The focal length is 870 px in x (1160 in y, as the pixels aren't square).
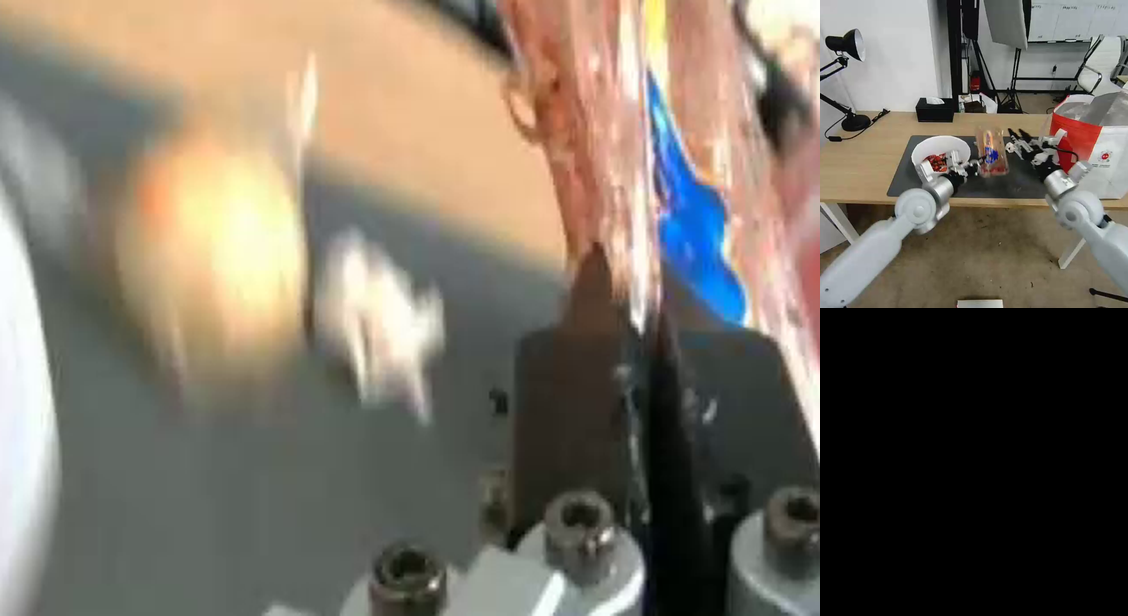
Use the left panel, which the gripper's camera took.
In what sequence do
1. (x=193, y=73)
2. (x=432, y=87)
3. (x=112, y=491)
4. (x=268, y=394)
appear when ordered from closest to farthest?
1. (x=112, y=491)
2. (x=268, y=394)
3. (x=193, y=73)
4. (x=432, y=87)

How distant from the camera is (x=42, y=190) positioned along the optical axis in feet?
1.193

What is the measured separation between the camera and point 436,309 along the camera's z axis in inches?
19.94

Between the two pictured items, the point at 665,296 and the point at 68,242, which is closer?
the point at 665,296

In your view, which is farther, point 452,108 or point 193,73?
point 452,108

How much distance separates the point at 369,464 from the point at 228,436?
0.227 feet

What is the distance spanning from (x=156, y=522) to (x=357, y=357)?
0.383 ft

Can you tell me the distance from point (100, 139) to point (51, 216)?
0.066 metres

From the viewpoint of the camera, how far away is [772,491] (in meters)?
0.096

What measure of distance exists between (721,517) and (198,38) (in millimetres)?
472

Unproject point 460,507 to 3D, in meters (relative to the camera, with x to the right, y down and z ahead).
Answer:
(0.026, 0.072, 0.420)

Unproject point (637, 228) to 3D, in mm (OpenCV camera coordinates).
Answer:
(35, -9, 128)

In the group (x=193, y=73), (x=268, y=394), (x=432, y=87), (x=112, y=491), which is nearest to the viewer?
(x=112, y=491)

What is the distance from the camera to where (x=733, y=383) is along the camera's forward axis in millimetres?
110

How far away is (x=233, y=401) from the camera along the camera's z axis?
14.52 inches

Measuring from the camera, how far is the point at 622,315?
4.80 inches

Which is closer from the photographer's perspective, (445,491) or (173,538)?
(173,538)

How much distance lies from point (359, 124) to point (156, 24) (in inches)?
5.29

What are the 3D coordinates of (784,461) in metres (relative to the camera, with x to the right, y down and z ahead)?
(0.045, 0.014, 0.099)

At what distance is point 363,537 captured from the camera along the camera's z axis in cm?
37.3

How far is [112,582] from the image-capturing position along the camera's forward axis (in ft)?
0.966

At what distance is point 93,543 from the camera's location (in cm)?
29.8
